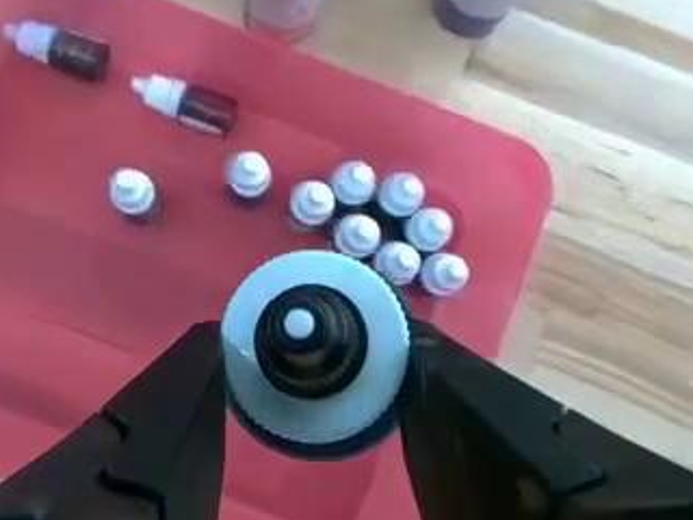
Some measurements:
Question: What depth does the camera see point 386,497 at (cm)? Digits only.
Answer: 32.2

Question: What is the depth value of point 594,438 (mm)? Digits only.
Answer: 73

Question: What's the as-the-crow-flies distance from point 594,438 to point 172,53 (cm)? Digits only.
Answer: 26.7

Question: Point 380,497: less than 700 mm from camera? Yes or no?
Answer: Yes.

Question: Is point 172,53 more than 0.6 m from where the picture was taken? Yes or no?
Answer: No.

